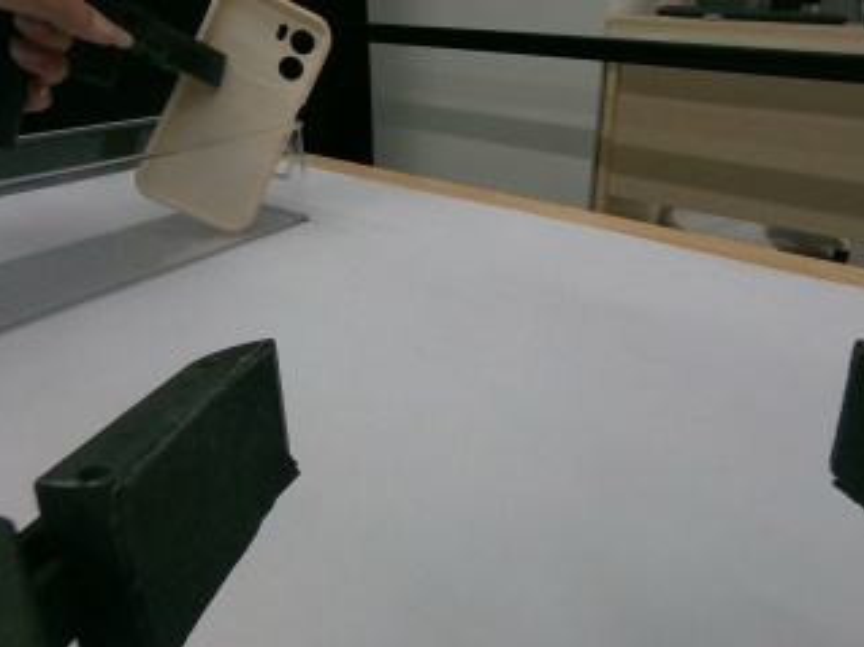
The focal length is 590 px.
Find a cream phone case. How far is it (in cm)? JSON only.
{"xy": [220, 134], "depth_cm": 42.5}
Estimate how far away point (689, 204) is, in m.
1.472
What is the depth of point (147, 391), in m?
0.261
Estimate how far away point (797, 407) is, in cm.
26.6
